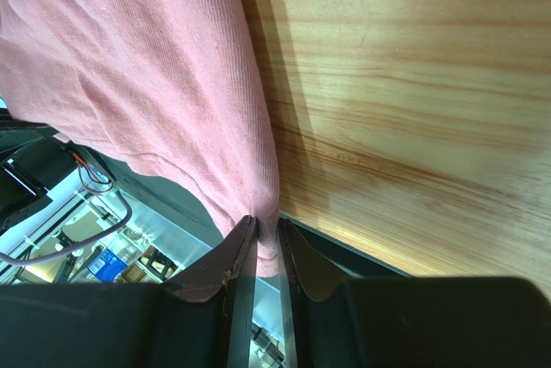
<question>Please estimate how far the pink cloth at (131, 72) lies ahead of the gripper tips along its pointing axis. Give it in metres.</question>
<answer>0.05 m</answer>
<question>how much to nudge the hand left or right for the pink cloth at (131, 72)
Give it in metres.</question>
<answer>Left: 0.06 m</answer>
